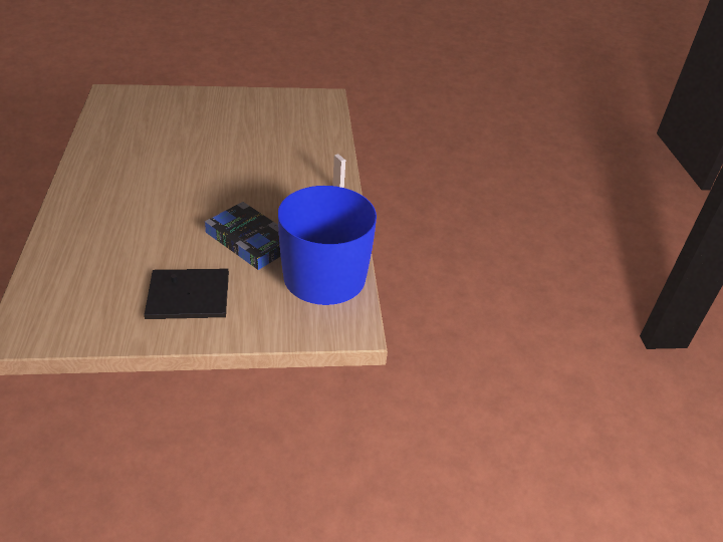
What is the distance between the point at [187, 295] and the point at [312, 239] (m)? Roughly 0.204 metres.
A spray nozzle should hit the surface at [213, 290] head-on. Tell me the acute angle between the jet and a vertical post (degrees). Roughly 0 deg.
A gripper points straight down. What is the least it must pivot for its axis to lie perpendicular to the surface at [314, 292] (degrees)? Roughly 85 deg.
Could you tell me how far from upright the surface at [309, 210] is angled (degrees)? Roughly 3 deg.
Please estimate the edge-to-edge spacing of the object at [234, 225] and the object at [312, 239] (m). Roughly 0.014 metres.
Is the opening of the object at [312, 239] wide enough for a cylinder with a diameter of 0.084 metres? Yes.
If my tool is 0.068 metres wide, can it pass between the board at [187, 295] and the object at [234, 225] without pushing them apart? No.
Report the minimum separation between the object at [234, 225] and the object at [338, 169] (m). Roughly 0.148 metres.
